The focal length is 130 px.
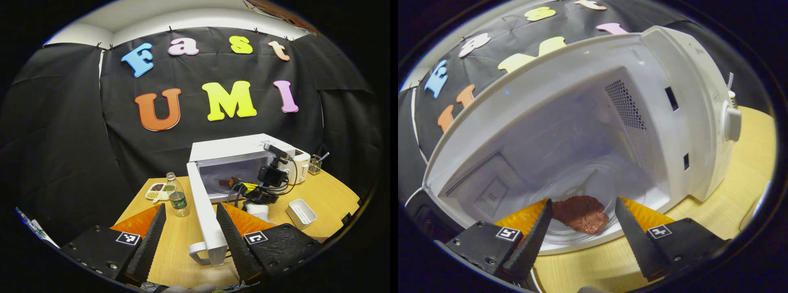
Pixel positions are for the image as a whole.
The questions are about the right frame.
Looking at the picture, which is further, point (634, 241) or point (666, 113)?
point (666, 113)

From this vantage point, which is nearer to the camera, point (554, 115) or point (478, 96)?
point (478, 96)

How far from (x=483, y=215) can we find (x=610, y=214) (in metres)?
0.204

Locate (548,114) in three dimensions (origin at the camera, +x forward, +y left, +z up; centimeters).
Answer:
(42.7, 15.3, 12.9)

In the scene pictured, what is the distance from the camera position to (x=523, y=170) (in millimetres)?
378

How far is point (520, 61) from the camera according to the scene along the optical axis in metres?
0.393

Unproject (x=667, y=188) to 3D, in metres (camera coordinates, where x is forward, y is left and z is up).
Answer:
(0.142, -0.099, -0.059)

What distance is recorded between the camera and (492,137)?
0.223 ft

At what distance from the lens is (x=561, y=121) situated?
1.462 feet

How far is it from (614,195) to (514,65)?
64.5 centimetres

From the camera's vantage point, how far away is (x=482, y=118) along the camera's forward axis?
0.202 ft

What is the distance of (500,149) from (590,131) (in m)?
0.330

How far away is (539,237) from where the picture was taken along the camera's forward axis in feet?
0.245

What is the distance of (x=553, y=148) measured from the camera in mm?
432

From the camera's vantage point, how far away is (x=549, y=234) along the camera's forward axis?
15.2 centimetres

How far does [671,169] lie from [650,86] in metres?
0.100

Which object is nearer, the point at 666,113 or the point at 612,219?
the point at 666,113

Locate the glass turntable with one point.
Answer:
(600, 179)
